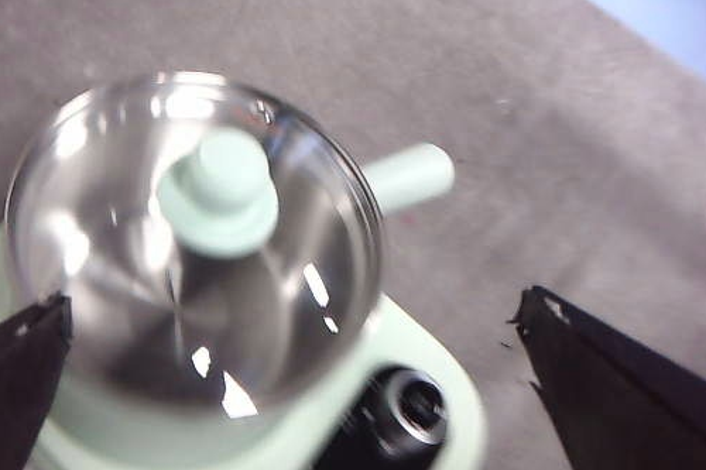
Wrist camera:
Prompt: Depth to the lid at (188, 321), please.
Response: 246 mm

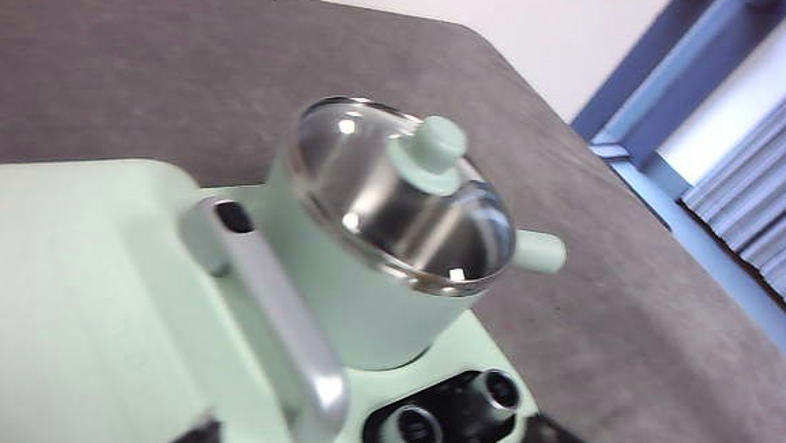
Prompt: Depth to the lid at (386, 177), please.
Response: 358 mm

